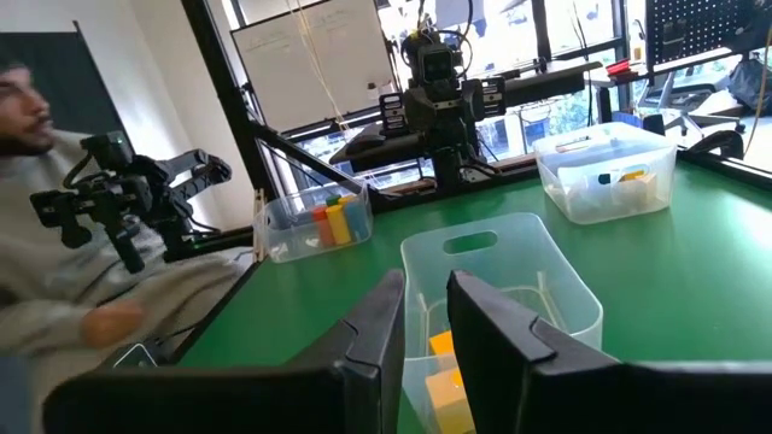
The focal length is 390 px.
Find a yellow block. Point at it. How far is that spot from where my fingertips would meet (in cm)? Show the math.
Where the fingertips would meet: at (432, 285), depth ≈ 10.9 cm
Yellow block: at (335, 217), depth ≈ 64.6 cm
Ahead = object depth − fingertip depth = 64.6 − 10.9 = 53.7 cm
Right of the fingertips ≈ -10.6 cm
Down from the fingertips ≈ -1.9 cm
Straight-line distance = √(ahead² + right² + down²) = √(53.7² + (-10.6)² + (-1.9)²) = 54.8 cm
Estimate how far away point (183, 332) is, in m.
0.508
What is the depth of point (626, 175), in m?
0.475
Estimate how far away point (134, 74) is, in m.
2.631
